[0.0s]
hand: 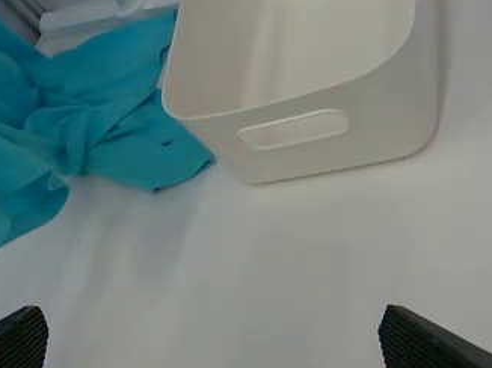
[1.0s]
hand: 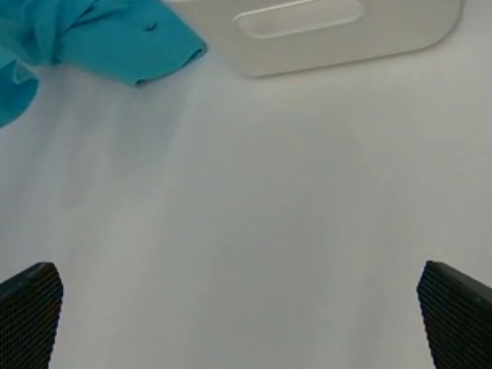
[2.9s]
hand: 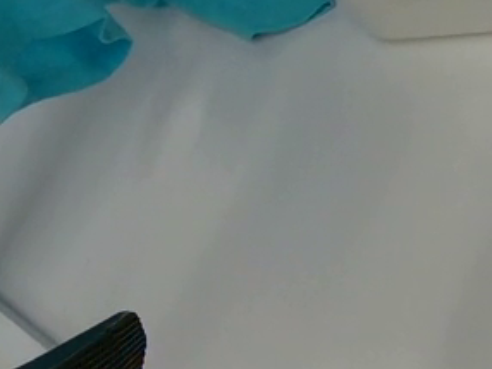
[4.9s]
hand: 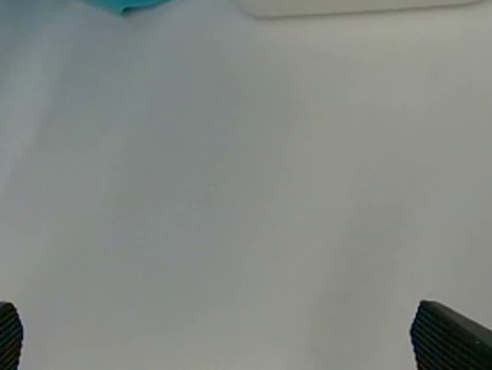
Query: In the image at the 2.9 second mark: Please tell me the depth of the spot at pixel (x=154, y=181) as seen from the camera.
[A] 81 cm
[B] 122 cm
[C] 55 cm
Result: C
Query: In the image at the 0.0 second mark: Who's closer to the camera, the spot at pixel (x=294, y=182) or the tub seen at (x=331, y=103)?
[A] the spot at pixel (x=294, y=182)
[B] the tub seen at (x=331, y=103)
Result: B
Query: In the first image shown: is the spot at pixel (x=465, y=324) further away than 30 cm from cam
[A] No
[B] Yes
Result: B
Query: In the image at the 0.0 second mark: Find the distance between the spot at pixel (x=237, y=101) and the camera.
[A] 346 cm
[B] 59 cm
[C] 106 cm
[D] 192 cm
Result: B
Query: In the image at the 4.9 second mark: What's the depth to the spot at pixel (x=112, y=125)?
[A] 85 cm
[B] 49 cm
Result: B
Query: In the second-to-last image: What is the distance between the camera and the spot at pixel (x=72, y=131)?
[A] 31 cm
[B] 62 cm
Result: B
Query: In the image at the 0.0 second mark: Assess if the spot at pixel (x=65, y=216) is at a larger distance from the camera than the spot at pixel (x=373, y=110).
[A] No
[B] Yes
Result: B
